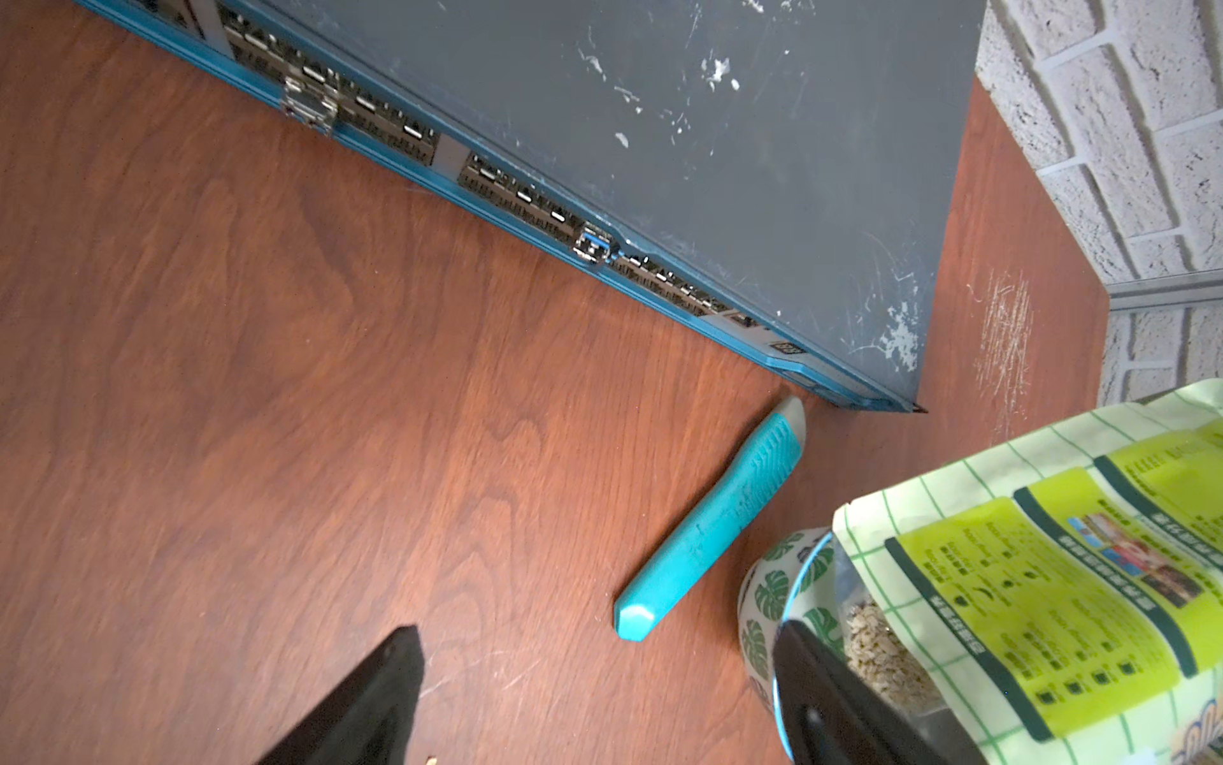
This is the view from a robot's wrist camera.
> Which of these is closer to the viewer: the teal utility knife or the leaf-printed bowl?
Weighing the teal utility knife against the leaf-printed bowl for camera distance, the nearer is the leaf-printed bowl.
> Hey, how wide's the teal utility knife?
For the teal utility knife, the width is 1.1 in.
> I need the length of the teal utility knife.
At full length, the teal utility knife measures close to 6.0 in.
